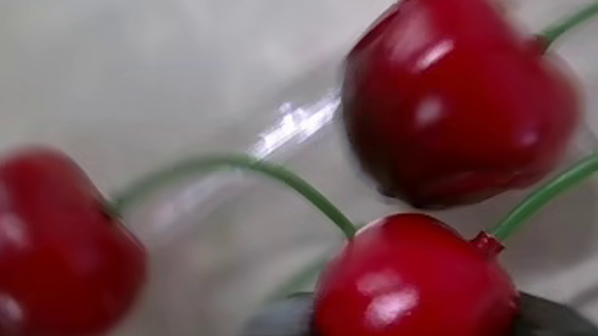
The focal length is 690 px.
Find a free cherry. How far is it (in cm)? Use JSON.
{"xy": [458, 114], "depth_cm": 8.9}
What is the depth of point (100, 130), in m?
0.12
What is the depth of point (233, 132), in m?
0.12
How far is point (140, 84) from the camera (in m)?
0.12
